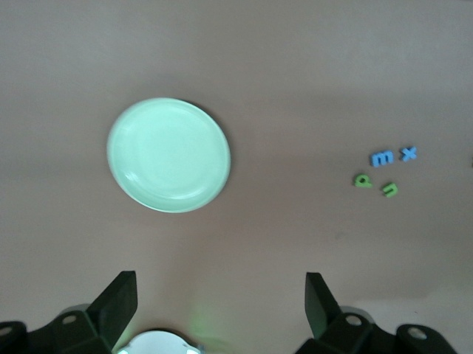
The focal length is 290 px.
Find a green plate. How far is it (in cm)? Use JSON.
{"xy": [168, 151], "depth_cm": 50.1}
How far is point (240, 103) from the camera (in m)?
0.481
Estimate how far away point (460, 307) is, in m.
0.678
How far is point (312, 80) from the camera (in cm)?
47.3
